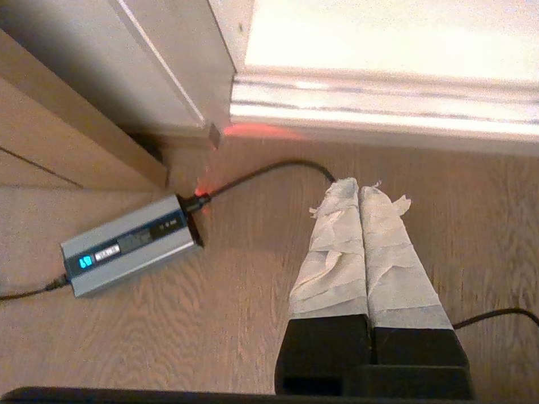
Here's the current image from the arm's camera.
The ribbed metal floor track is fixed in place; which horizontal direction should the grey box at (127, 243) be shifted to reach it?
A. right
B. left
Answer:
A
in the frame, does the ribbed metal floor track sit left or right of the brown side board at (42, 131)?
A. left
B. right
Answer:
B
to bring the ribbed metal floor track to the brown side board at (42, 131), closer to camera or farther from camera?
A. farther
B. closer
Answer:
B
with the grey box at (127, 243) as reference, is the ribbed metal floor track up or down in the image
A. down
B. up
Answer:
B
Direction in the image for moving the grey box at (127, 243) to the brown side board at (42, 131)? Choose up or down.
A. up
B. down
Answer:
A
